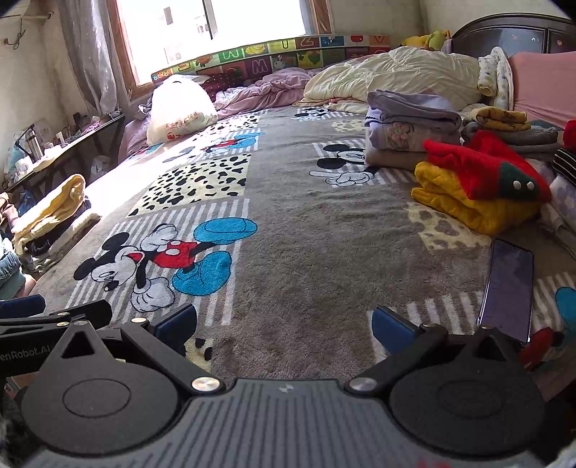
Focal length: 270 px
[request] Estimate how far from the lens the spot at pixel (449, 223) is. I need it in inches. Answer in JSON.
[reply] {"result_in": 14.4}
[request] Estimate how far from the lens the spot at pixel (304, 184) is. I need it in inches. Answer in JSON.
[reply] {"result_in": 21.2}
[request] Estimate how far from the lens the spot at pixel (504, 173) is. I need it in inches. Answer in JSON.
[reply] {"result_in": 10.6}
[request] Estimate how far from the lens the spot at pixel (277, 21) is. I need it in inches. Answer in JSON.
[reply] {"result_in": 55.2}
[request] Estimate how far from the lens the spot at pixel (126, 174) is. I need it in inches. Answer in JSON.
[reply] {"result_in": 35.3}
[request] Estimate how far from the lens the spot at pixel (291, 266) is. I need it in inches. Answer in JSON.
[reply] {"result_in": 14.1}
